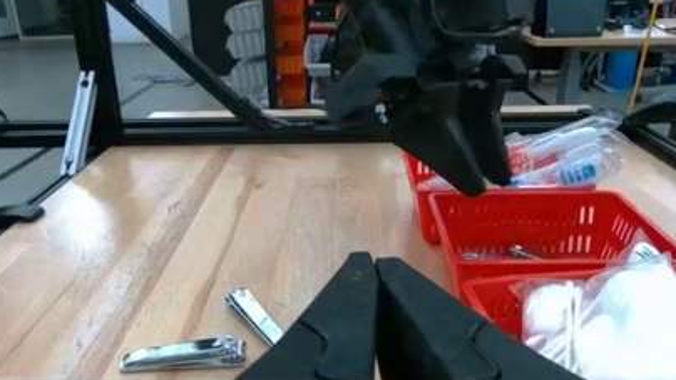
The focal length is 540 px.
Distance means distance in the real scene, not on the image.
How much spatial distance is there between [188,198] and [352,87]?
0.32 m

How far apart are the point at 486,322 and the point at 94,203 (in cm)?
57.4

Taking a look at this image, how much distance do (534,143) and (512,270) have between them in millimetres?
187

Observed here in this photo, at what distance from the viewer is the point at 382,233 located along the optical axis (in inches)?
19.84

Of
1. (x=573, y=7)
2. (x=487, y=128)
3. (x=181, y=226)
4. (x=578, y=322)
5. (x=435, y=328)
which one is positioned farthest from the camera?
(x=573, y=7)

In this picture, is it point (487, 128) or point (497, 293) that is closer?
point (497, 293)

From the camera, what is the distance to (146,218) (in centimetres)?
53.8

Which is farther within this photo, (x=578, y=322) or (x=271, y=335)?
(x=271, y=335)

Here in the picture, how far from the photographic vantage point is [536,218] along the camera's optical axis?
0.46 m

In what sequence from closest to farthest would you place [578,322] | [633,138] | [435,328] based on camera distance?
1. [435,328]
2. [578,322]
3. [633,138]

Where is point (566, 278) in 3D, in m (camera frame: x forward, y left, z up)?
(0.331, -0.138, -0.054)

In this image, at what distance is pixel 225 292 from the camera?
421 mm

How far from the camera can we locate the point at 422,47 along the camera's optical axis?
13.53 inches

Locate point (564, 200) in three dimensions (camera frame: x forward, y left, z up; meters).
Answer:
(0.457, -0.189, -0.008)

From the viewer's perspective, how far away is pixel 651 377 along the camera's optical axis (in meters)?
0.25

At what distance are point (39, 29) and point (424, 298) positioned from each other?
5537 mm

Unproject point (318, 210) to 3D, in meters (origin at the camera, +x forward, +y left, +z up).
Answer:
(0.550, 0.020, -0.020)

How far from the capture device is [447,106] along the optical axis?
35.5 cm

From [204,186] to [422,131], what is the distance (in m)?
0.33

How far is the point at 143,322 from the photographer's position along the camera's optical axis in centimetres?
38.6

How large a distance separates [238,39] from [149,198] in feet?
7.21

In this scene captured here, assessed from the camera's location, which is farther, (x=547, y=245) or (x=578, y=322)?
(x=547, y=245)

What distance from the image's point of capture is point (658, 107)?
0.73 meters
